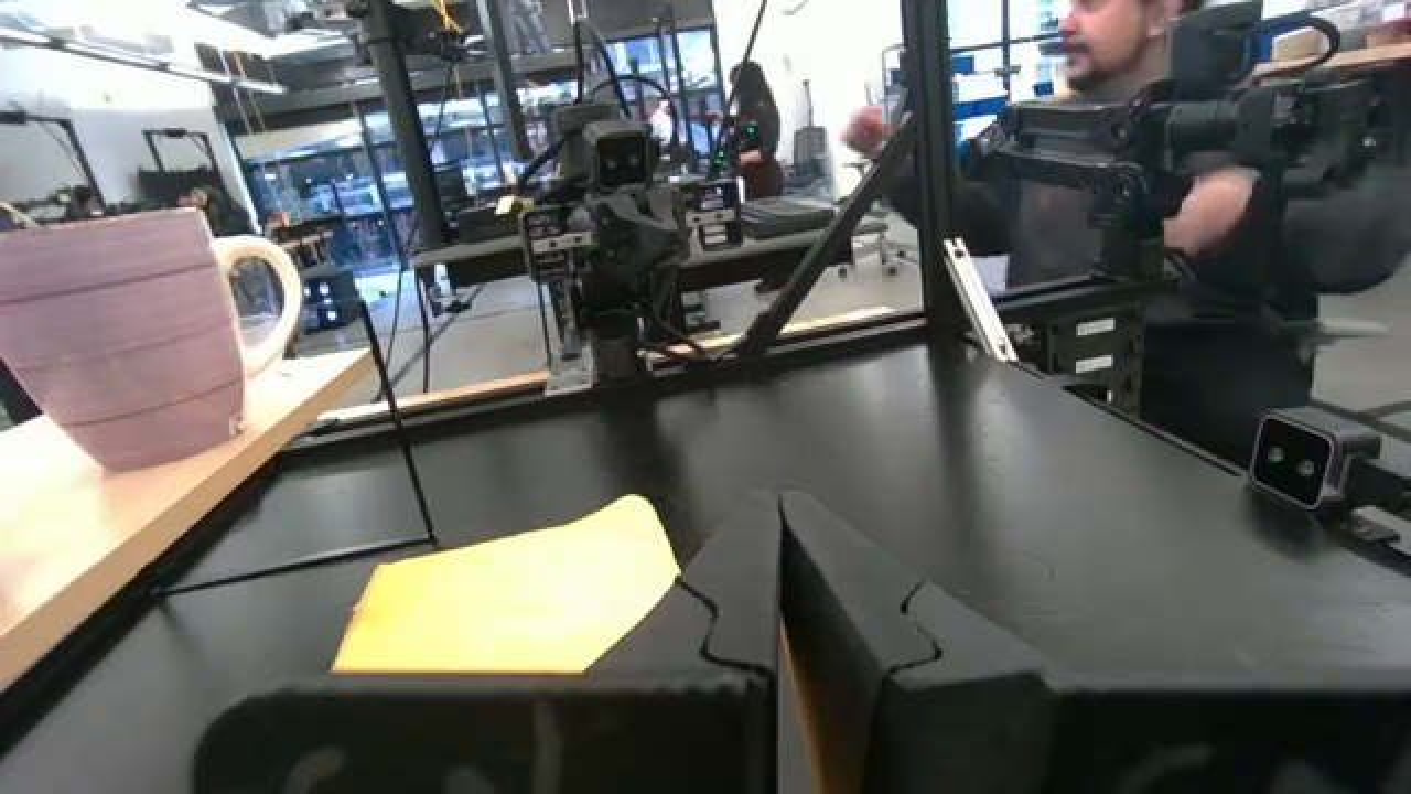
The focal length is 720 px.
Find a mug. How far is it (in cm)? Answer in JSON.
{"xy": [124, 353], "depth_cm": 28.3}
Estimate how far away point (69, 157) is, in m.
3.679
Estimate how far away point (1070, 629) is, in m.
0.328
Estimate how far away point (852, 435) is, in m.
0.567
